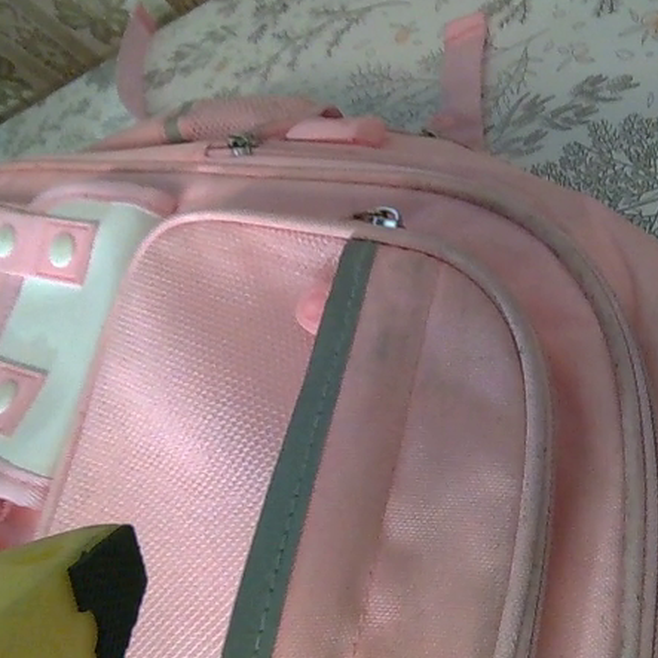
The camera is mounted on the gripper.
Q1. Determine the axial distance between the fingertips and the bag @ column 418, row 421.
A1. ~4.1 centimetres

